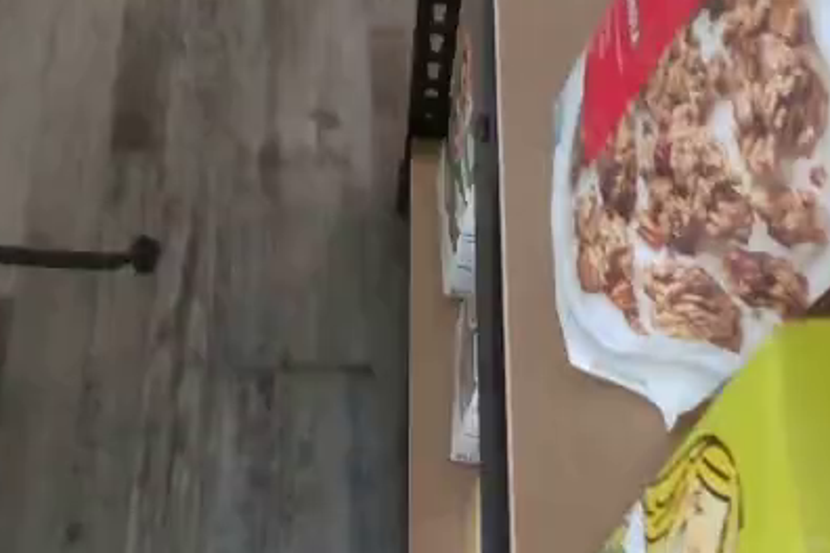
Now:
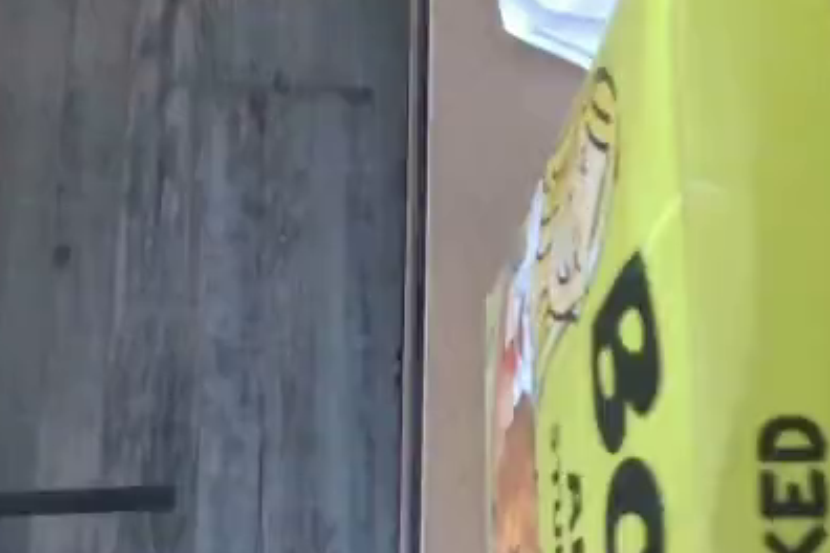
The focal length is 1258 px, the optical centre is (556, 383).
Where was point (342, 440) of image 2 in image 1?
out of view
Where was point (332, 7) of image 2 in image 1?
[334, 293]
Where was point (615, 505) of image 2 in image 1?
out of view
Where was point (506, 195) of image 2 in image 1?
[579, 500]
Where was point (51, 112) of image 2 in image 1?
[69, 396]
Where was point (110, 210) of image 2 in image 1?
[122, 487]
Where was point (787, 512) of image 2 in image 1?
out of view
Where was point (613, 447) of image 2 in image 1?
out of view
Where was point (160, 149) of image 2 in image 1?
[172, 428]
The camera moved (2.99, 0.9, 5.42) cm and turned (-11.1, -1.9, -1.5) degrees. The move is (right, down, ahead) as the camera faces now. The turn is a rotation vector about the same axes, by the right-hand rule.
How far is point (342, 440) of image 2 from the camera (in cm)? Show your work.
Same point in image 1: out of view, so can't triangulate
Estimated depth ~ 100.8 cm
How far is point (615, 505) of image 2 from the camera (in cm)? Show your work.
Same point in image 1: out of view, so can't triangulate
Estimated depth ~ 14.9 cm
